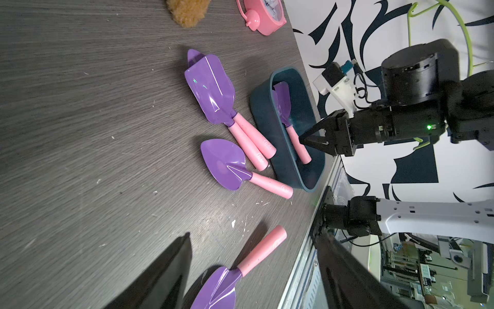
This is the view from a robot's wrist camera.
Are my fingertips within 0.1 metres of the teal box seen at column 269, row 126? Yes or no?
No.
